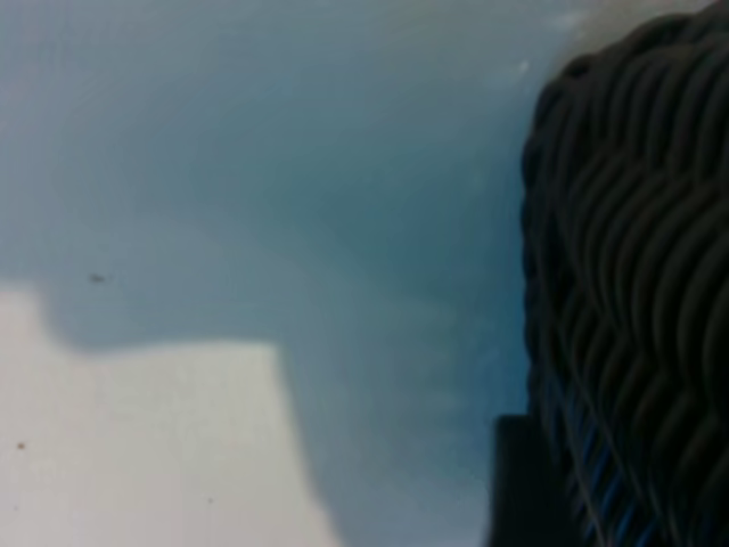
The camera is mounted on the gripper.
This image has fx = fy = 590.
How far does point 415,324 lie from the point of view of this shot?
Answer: 15.9 centimeters
